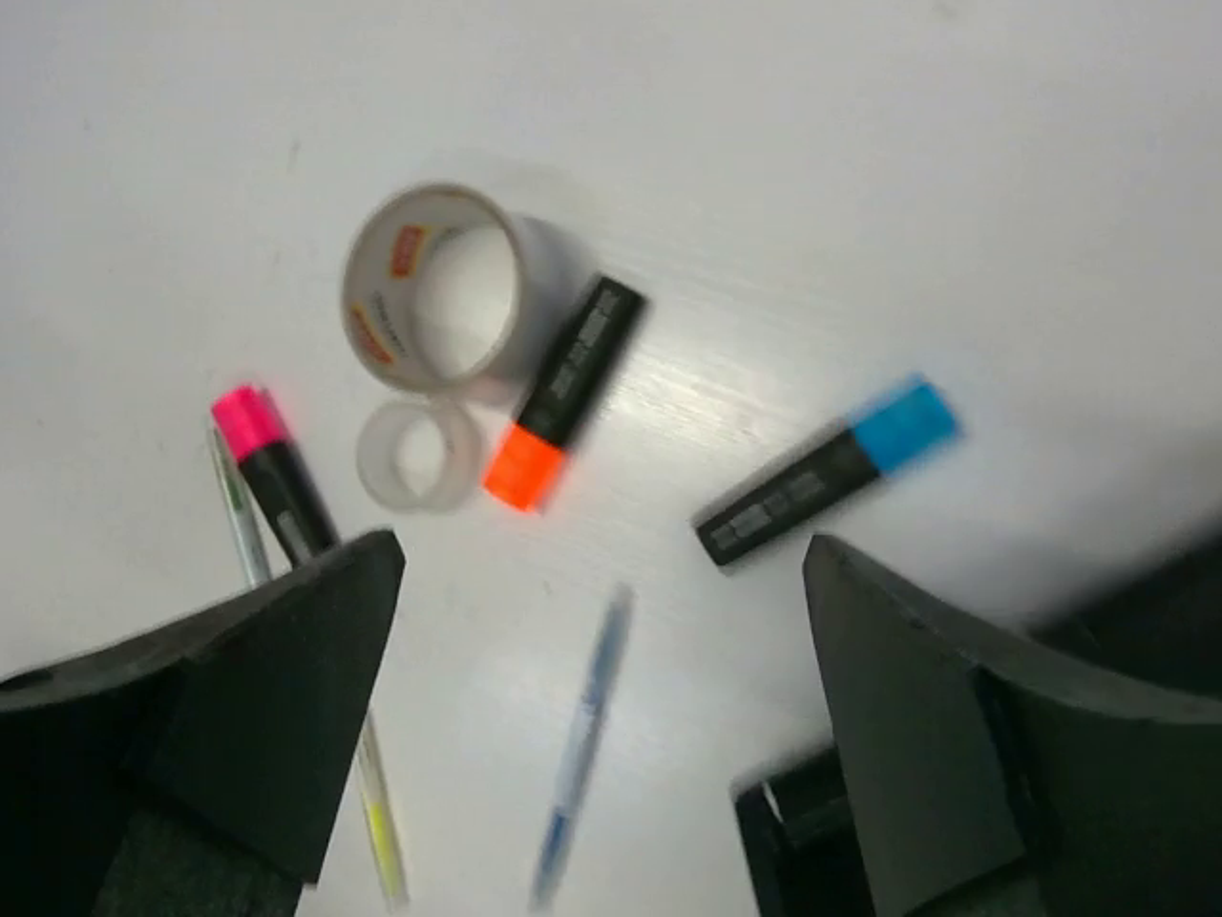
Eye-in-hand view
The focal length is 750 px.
- Determine the physical width of the blue-capped highlighter.
- 2.5 cm
- Between the blue pen and the blue-capped highlighter, which is further from where the shot was taken?
- The blue pen
- The blue-capped highlighter — how long is it?
- 10.5 cm
